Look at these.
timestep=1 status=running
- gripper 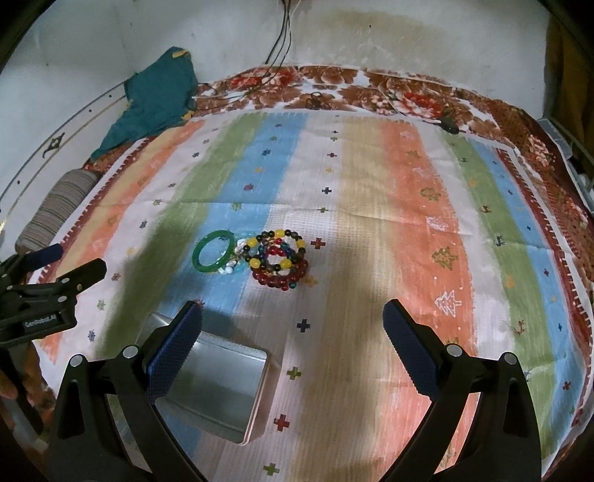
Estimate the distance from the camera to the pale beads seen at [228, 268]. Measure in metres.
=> 0.295 metres
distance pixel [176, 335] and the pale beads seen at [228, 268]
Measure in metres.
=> 0.220 metres
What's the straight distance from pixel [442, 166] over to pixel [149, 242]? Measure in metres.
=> 0.608 metres
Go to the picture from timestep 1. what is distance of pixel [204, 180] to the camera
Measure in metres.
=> 0.432 metres
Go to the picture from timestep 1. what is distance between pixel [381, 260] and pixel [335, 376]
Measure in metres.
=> 0.160 metres
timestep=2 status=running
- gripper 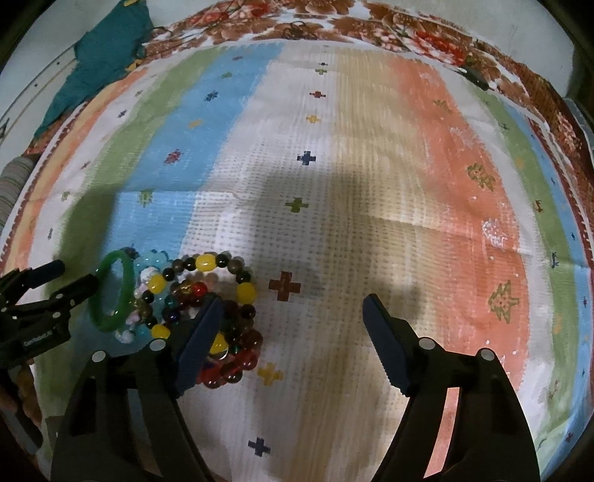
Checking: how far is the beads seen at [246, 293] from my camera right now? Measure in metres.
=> 0.136 metres
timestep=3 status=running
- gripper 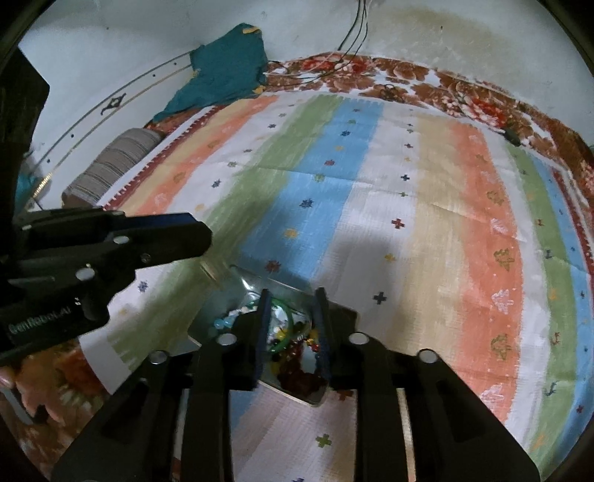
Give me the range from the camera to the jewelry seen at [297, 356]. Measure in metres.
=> 0.225 metres
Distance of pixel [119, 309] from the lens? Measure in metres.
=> 0.276 metres
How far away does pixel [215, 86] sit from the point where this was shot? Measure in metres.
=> 0.703 metres
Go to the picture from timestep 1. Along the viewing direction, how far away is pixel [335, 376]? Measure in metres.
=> 0.209 metres
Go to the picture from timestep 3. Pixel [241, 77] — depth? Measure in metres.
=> 0.715 metres
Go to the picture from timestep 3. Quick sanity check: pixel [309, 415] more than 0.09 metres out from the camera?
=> yes
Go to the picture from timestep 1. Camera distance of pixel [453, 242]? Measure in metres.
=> 0.294 metres
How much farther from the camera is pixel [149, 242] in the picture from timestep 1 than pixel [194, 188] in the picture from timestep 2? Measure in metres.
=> 0.161 metres
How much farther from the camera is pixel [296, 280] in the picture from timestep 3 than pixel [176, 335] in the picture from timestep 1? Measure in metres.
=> 0.204 metres
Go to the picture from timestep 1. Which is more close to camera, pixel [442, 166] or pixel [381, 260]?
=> pixel [381, 260]
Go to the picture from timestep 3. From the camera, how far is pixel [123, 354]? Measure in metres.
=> 0.215 metres
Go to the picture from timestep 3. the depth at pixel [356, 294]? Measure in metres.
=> 0.259 metres
